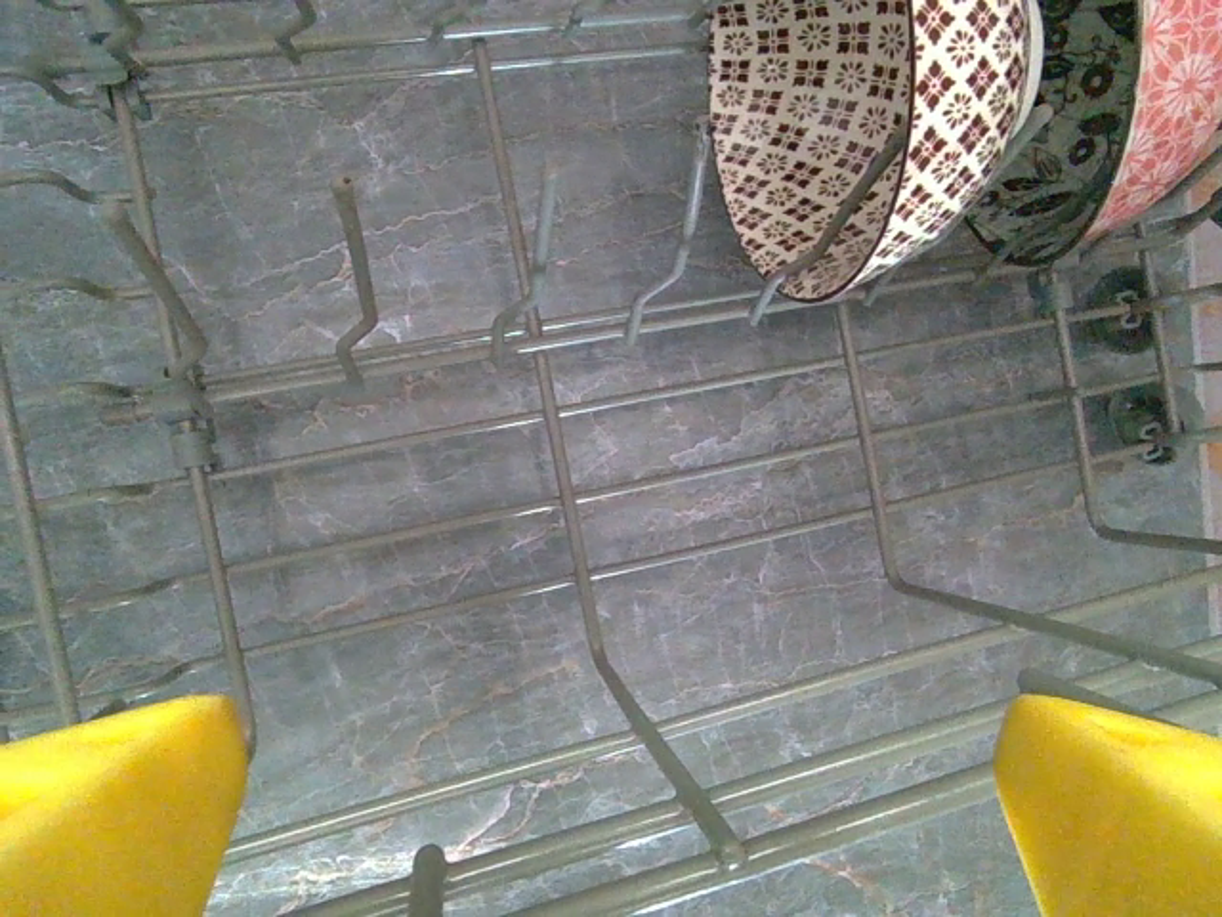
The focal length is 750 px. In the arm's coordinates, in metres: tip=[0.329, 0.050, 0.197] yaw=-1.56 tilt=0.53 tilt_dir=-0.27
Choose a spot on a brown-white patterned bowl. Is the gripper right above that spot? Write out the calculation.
Brown-white patterned bowl: at (816, 81)
Spot straight below the gripper: (538, 575)
Gap right in the picture ≈ 0.090 m
Gap up in the picture ≈ 0.169 m
Picture right, in the arm's axes = (cos(yaw), sin(yaw)) = (cos(-1.56), sin(-1.56)) = (0.011, -1.000)
Picture up, in the arm's axes = (-sin(yaw), cos(yaw)) = (1.000, 0.011)
Move = gap right * picture right + gap up * picture up = 0.090 * (0.011, -1.000) + 0.169 * (1.000, 0.011) = (0.170, -0.088) m
Goal = tip + move = (0.329, 0.050) + (0.170, -0.088) = (0.499, -0.038) m
Distance to move = sqrt(0.170^2 + (-0.088)^2) = 0.191 m
Lined up (within 0.02 m)? 0.191 >= 0.02, so no
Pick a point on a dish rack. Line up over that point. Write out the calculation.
Dish rack: at (690, 822)
Spot straight below the gripper: (538, 575)
Gap right in the picture ≈ 0.022 m
Gap up in the picture ≈ -0.033 m
Picture right, in the arm's axes = (cos(yaw), sin(yaw)) = (cos(-1.56), sin(-1.56)) = (0.011, -1.000)
Picture up, in the arm's axes = (-sin(yaw), cos(yaw)) = (1.000, 0.011)
Move = gap right * picture right + gap up * picture up = 0.022 * (0.011, -1.000) + (-0.033) * (1.000, 0.011) = (-0.033, -0.022) m
Goal = tip + move = (0.329, 0.050) + (-0.033, -0.022) = (0.296, 0.028) m
Distance to move = sqrt((-0.033)^2 + (-0.022)^2) = 0.040 m
Lined up before the move (within 0.02 m)? 0.040 >= 0.02, so no
